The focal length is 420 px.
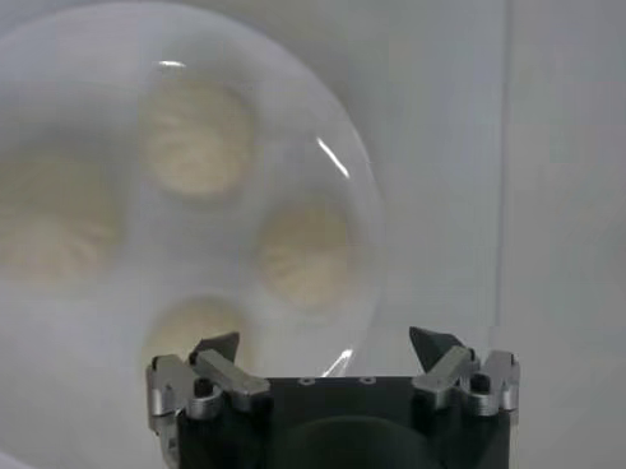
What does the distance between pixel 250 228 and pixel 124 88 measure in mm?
127

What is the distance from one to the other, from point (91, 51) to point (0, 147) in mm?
79

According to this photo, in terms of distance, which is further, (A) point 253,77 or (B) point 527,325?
(B) point 527,325

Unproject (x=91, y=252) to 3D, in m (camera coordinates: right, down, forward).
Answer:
(-0.143, 0.012, 0.270)

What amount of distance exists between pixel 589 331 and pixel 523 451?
0.140m

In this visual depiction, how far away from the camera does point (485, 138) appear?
0.433m

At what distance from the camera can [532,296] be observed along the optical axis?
0.432 m

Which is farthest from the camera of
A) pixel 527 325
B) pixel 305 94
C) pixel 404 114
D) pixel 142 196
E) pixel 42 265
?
pixel 527 325

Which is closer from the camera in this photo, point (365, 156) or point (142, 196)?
point (142, 196)

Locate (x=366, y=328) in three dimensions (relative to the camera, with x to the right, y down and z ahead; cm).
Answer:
(4.6, 8.1, 36.4)

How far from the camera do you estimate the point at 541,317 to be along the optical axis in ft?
1.408

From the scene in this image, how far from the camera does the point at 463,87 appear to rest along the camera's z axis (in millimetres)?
420

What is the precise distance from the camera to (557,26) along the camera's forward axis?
0.445 m

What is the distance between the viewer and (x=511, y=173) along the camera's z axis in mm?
437

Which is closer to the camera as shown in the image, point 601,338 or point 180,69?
point 180,69

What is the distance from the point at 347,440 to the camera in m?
0.128

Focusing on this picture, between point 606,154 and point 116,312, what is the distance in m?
0.493

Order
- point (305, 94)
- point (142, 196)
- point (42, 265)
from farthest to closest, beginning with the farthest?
point (305, 94) > point (142, 196) > point (42, 265)

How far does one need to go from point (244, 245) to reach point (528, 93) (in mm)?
335

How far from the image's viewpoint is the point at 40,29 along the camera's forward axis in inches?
9.66

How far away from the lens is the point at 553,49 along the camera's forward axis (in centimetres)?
43.9

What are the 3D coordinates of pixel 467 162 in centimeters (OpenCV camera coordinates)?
(15.3, -7.1, 42.2)

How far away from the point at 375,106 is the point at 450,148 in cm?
9.2
